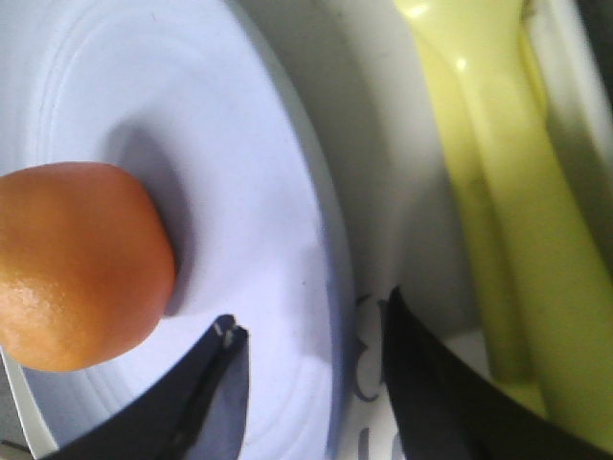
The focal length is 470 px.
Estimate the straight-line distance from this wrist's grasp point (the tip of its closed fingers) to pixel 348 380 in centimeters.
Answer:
2.3

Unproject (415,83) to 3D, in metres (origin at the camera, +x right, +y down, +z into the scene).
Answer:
(0.026, -0.032, 0.111)

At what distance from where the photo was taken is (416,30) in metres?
0.09

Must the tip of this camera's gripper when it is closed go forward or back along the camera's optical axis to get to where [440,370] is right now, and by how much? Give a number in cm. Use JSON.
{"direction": "back", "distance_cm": 3.3}

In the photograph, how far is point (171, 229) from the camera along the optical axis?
175 millimetres

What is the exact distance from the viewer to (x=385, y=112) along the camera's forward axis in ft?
0.39

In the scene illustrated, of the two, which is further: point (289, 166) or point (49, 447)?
point (49, 447)

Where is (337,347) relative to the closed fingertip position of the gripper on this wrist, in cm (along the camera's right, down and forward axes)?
(0.6, 0.2, 1.0)

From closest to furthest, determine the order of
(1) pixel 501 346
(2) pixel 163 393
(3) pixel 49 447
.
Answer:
(2) pixel 163 393 → (1) pixel 501 346 → (3) pixel 49 447

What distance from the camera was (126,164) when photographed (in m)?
0.19

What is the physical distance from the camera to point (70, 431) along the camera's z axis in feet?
0.73

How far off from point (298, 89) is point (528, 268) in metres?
0.08

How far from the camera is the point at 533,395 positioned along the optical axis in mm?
97

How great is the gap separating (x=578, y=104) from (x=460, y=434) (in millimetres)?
60

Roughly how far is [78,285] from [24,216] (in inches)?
0.99

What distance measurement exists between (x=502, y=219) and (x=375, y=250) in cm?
3.9

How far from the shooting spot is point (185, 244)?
172 mm

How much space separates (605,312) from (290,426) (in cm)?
10.1

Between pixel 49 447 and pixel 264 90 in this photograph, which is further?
pixel 49 447

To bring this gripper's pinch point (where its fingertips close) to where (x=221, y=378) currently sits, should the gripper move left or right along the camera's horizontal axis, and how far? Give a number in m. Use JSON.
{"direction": "left", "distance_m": 0.019}

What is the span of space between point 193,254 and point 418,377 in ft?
0.34

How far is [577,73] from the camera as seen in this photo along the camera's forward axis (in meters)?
0.08

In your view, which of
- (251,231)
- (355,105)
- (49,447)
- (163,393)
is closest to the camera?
(163,393)

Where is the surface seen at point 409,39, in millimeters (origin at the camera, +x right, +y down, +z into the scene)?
(25, -42, 110)

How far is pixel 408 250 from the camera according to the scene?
4.73 inches

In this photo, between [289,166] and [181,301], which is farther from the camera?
[181,301]

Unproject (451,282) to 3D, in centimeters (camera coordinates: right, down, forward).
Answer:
(3.6, 1.5, 11.4)
